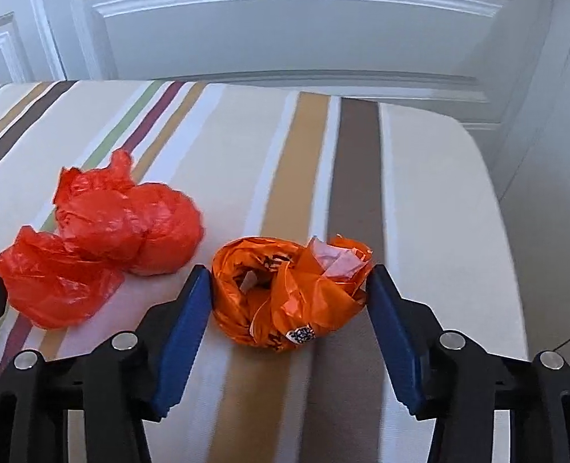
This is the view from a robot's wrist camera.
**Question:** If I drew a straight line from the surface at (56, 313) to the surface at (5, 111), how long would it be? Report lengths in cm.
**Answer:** Approximately 28.4 cm.

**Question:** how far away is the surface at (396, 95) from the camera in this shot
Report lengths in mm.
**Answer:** Approximately 517 mm.

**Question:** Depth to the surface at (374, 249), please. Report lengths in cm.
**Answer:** Approximately 16.6 cm.

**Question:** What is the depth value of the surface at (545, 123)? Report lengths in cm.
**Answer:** Approximately 47.0 cm.

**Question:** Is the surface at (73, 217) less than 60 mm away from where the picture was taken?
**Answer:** No.

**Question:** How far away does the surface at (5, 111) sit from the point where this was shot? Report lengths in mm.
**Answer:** Approximately 258 mm.

